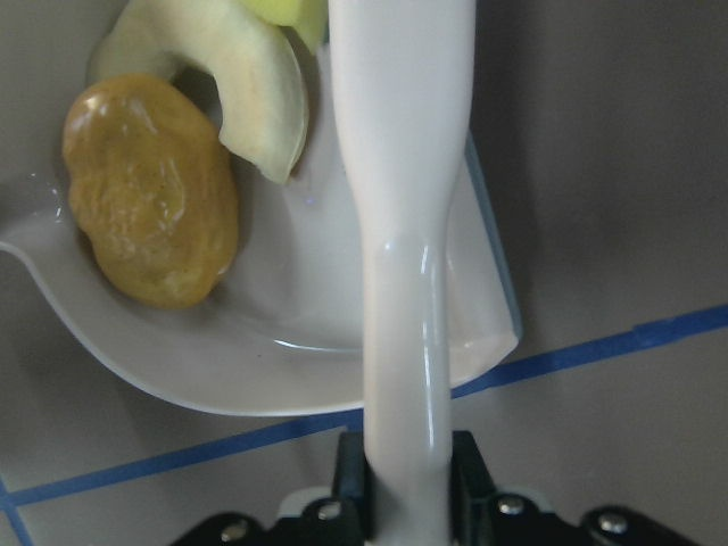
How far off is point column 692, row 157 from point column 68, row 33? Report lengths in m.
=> 0.280 m
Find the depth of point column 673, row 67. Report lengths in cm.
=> 20.2 cm
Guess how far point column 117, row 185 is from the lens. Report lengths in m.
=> 0.216 m
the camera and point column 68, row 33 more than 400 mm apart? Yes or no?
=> no
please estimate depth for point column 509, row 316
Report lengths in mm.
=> 231 mm
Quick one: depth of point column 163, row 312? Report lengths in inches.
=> 9.6 in
